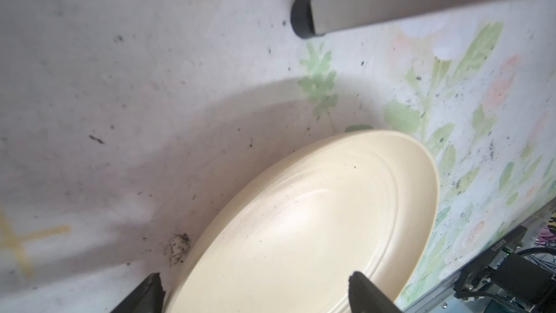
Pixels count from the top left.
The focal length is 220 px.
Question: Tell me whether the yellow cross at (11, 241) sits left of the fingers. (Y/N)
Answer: Y

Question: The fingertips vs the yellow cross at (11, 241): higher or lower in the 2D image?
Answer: lower

